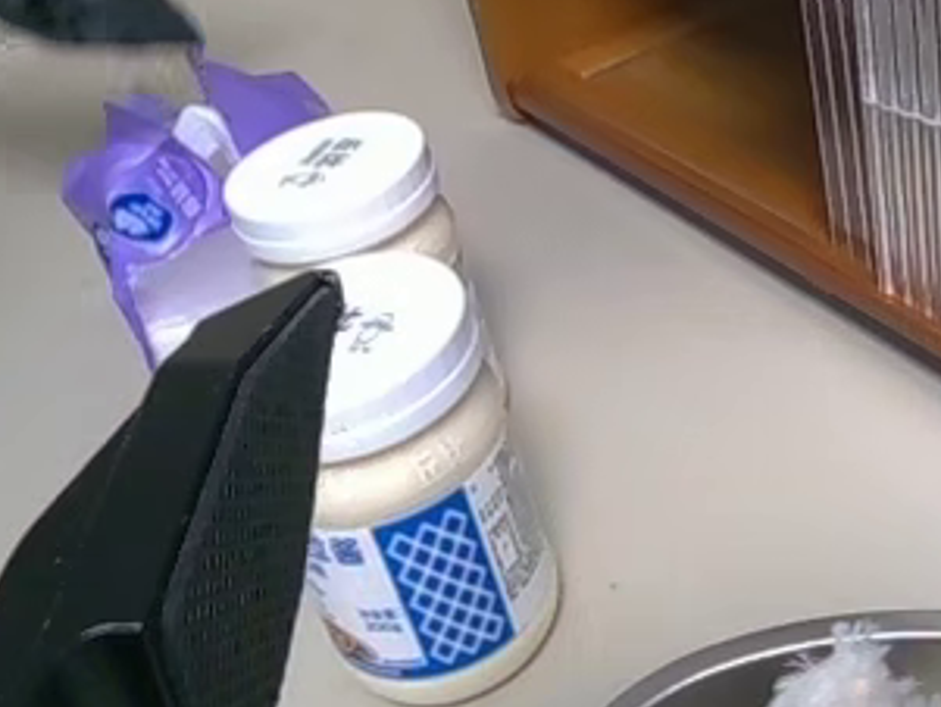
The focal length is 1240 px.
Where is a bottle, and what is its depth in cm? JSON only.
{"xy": [429, 549], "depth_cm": 25.5}
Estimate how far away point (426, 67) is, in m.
0.577
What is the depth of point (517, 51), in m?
0.492
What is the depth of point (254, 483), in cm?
8.5
